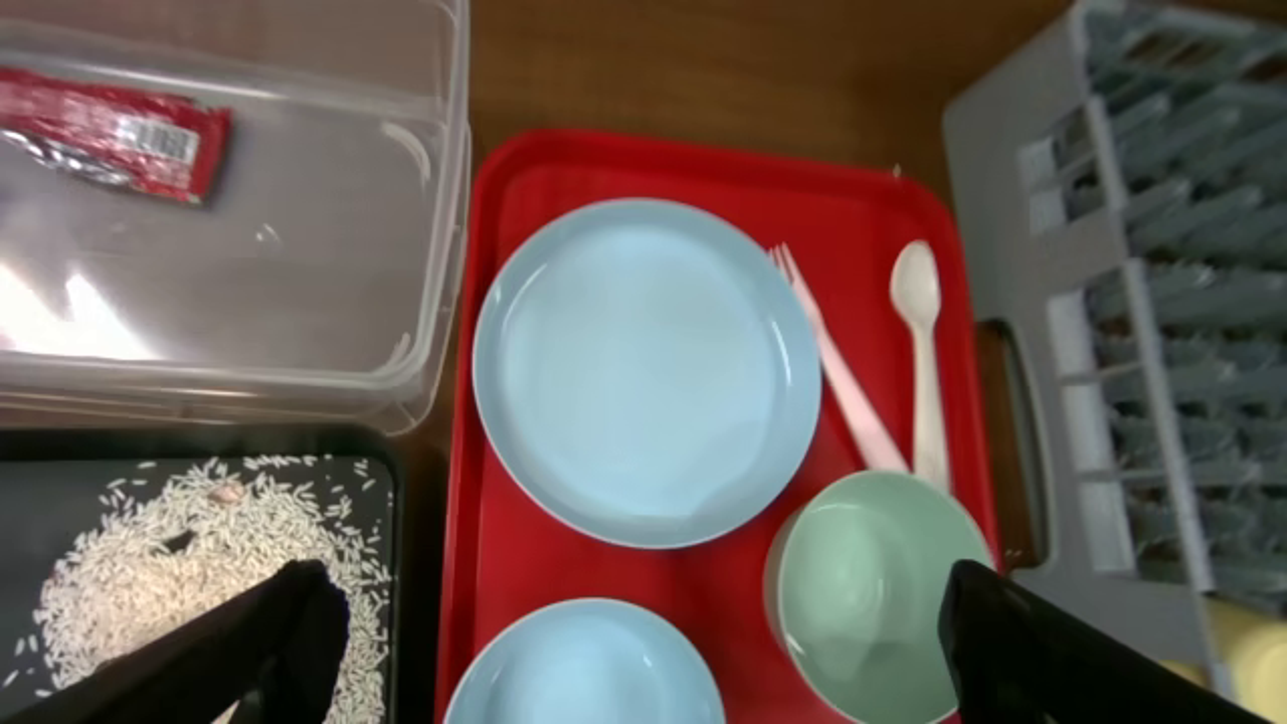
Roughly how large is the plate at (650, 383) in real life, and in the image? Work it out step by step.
Actual size: about 18.4 cm
Edges: (546, 226), (743, 522)
Size in the image = sqrt((743 - 546)^2 + (522 - 226)^2) = 356 px
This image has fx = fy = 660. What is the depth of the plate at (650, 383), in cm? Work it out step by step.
Distance from the camera = focal length * actual size / size in the image = 660 * 18.4 / 356 = 34.1 cm
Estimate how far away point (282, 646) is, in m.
0.080
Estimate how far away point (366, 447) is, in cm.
30.8
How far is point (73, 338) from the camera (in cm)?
29.8
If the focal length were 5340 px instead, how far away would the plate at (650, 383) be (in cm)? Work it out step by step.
Distance from the camera = focal length * actual size / size in the image = 5340 * 18.4 / 356 = 276.0 cm
